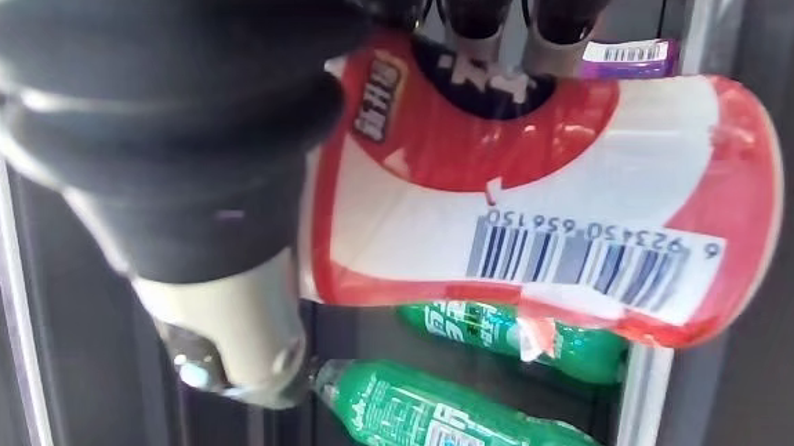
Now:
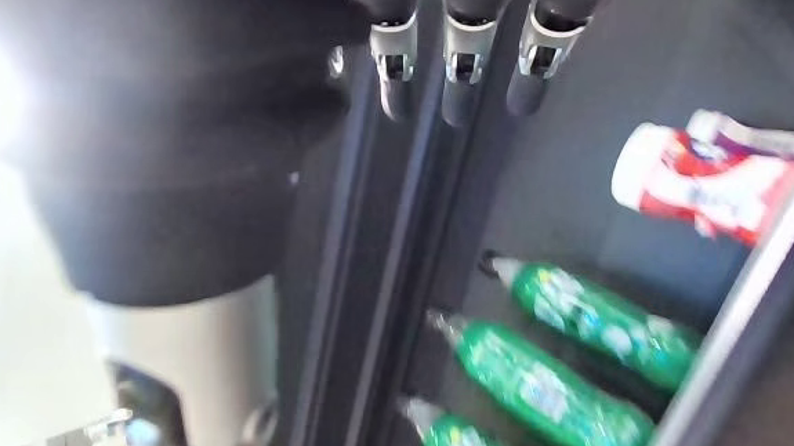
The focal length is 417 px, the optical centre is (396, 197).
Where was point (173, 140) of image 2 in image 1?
moved
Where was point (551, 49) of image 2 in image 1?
on the gripper
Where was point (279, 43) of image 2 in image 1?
on the gripper
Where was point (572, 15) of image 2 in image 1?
on the gripper
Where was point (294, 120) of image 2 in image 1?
on the gripper
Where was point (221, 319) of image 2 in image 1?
on the gripper
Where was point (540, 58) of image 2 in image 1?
on the gripper
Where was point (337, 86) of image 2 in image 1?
on the gripper
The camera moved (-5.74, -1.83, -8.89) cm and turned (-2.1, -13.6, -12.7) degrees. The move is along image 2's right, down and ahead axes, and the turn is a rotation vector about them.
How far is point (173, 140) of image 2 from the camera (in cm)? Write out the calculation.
Same point in image 1: it moved, so can't triangulate
Estimated depth ≈ 6.1 cm
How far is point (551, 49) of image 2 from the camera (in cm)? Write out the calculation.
Same point in image 1: it moves with the camera, so can't triangulate
Estimated depth ≈ 13.6 cm
